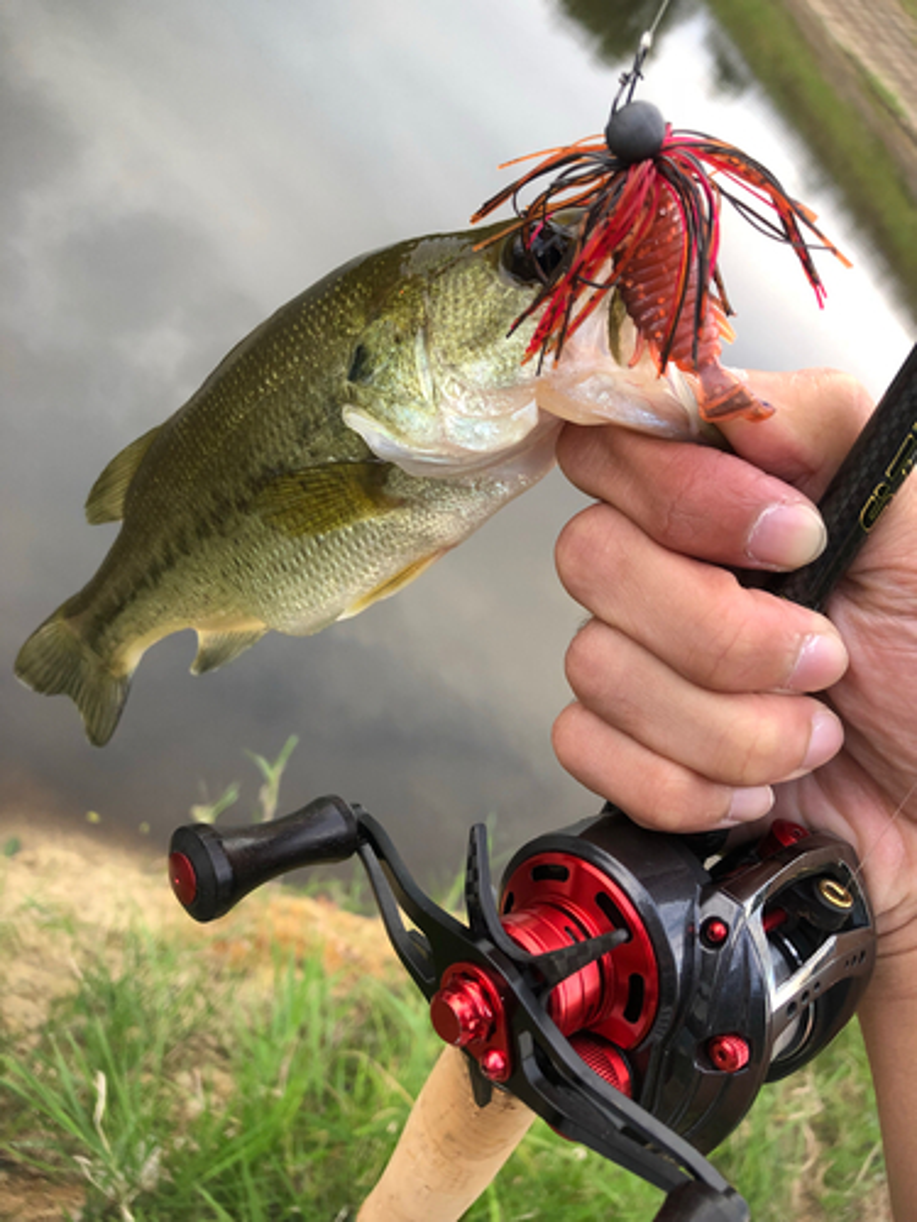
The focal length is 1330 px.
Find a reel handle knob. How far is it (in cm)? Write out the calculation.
Pixel: (255, 854)
Endpoints: (169, 881), (358, 819)
Size in pixels = √((358 - 169)² + (881 - 819)²) = 199 px
Real size ≈ 4.1 cm
Depth = focal length · real size / size in pixels = 1330 · 4.1 / 199 = 27.4 cm
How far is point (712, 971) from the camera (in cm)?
26.3
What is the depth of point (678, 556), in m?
0.300
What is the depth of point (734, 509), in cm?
27.8
